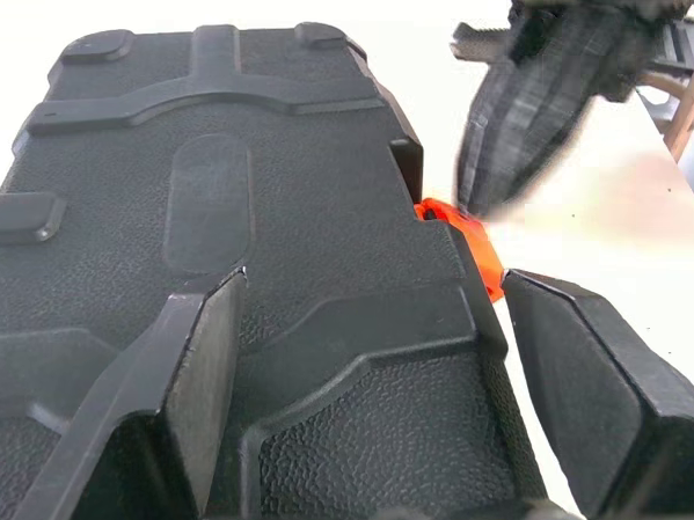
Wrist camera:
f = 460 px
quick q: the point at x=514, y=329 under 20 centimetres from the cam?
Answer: Yes
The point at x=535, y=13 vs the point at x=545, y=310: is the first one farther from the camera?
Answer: Yes
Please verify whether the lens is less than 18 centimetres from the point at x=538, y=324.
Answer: Yes
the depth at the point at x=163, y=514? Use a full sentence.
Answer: The distance from the camera to the point at x=163, y=514 comes out to 6.4 centimetres.
